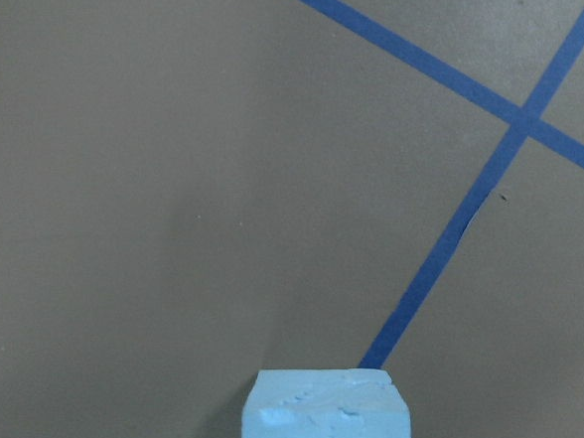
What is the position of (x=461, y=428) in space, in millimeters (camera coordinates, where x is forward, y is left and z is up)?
(222, -81, -101)

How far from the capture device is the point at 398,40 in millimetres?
228

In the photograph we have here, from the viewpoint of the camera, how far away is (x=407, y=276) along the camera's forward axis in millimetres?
224

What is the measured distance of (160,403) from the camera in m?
0.225

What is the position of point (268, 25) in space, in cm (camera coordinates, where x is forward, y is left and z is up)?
(23.0, 1.2, 9.8)

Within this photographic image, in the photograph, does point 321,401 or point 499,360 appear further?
point 499,360

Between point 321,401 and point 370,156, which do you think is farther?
point 370,156

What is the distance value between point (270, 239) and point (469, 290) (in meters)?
0.100

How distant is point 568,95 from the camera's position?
0.226 metres

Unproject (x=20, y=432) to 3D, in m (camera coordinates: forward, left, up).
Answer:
(0.225, 0.134, -0.105)

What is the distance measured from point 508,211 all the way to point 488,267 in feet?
0.096

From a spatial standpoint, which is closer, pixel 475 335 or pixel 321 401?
pixel 321 401

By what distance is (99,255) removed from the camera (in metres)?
0.227

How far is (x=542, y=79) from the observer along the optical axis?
0.226 meters

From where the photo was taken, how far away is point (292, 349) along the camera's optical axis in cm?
22.4

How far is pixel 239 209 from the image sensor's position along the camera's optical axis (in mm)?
227

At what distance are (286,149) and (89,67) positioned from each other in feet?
0.356

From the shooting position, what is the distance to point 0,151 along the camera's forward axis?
230 millimetres

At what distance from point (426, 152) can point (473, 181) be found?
0.088ft

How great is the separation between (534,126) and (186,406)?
0.720 feet

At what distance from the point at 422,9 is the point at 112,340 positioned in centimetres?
22.6
